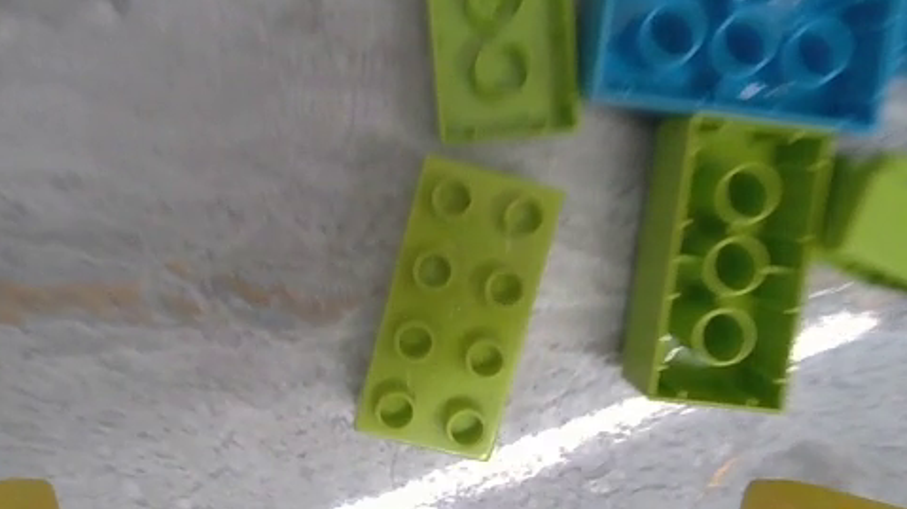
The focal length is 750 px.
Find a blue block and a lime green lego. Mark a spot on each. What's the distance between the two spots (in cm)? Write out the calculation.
Blue block: at (686, 35), depth ≈ 15.9 cm
Lime green lego: at (480, 231), depth ≈ 16.4 cm
Difference in the image plane ≈ 6.1 cm
Depth difference = 16.4 - 15.9 = 0.5 cm
Straight-line distance = √(difference in the image plane² + depth difference²) = √(6.1² + 0.5²) = 6.1 cm
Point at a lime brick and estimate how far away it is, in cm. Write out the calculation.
Position in the image: (728, 237)
Opposite edges: (698, 402), (750, 123)
Size in pixels = √((750 - 698)² + (402 - 123)²) = 284 px
Physical size ≈ 6.3 cm
Distance = focal length · physical size / size in pixels = 750 · 6.3 / 284 = 16.6 cm
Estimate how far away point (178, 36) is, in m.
0.175
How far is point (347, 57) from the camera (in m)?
0.177
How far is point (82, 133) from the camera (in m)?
0.177
